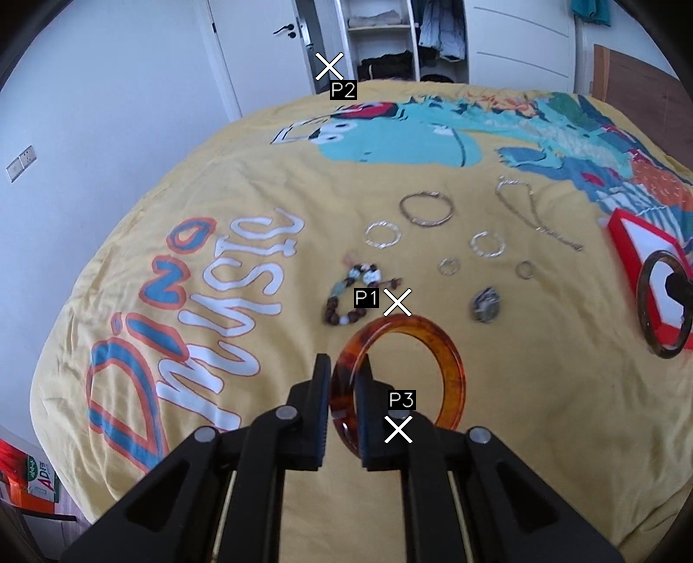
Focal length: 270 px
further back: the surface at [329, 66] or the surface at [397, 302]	The surface at [329, 66].
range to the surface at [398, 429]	7 centimeters.
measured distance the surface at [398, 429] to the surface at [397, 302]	18 centimeters.
